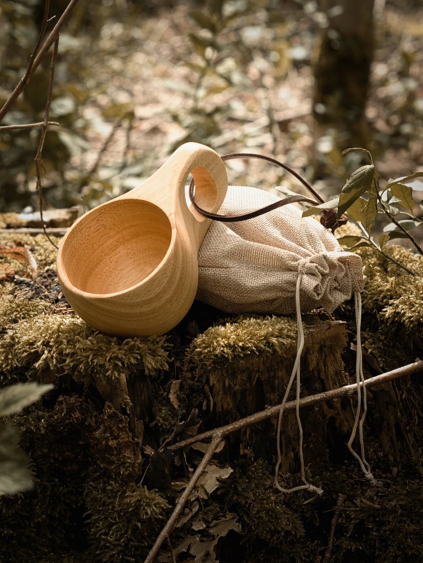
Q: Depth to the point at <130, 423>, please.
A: 41.3 cm
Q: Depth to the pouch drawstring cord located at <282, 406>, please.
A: 42.3 cm
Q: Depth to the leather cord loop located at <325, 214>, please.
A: 47.1 cm
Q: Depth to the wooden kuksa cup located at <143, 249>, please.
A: 45.6 cm
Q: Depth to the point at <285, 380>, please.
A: 43.6 cm
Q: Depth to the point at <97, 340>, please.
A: 41.5 cm
